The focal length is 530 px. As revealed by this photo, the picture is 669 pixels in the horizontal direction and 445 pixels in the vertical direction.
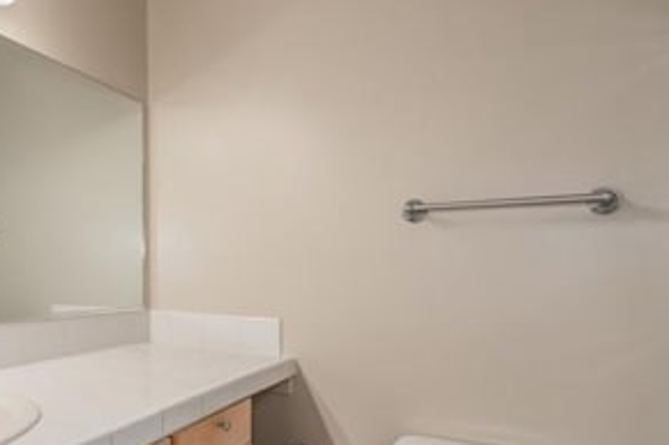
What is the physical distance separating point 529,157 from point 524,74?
21cm

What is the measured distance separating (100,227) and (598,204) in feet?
4.56

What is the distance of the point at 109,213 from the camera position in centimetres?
168

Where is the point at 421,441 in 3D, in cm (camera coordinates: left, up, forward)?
(-20, -57, 136)

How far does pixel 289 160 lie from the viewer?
164 centimetres

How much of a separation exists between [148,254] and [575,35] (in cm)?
137

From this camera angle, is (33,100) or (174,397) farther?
(33,100)

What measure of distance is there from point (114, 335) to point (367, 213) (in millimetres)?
896

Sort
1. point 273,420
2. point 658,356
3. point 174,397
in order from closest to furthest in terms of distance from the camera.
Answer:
point 174,397 < point 658,356 < point 273,420

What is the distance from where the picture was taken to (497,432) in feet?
4.58

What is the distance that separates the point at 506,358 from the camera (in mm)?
1416

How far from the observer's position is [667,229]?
1.36 meters

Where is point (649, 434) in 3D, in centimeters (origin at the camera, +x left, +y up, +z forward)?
(-69, -49, 132)

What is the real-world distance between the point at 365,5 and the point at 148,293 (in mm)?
1142

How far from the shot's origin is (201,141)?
5.76ft

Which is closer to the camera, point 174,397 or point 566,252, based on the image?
point 174,397

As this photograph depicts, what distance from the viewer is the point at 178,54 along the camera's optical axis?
1.82 metres

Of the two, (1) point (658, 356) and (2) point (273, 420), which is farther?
(2) point (273, 420)

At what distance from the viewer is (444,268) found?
148 centimetres

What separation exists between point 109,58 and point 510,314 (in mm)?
1428

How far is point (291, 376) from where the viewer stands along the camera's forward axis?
5.12ft

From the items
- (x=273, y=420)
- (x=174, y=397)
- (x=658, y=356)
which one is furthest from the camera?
(x=273, y=420)

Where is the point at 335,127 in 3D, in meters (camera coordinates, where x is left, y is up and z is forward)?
(0.02, 0.27, 1.61)
